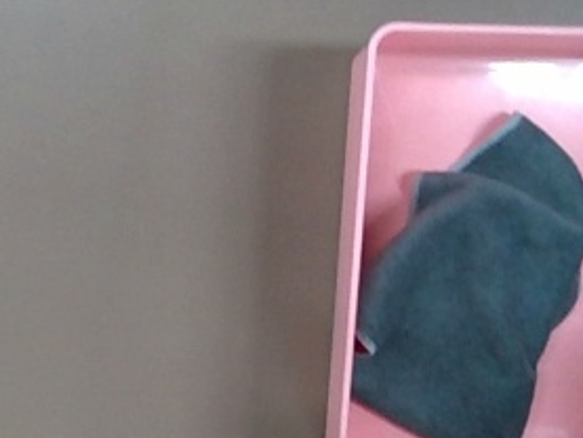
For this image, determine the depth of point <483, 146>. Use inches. Depth: 22.7 in.
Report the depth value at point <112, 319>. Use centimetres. Maybe 57.4 cm.
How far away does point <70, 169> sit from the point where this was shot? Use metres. 0.555 m from the camera.
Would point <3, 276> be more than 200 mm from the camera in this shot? yes
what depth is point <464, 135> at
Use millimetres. It's about 582 mm away.
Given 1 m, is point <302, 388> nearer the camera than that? yes
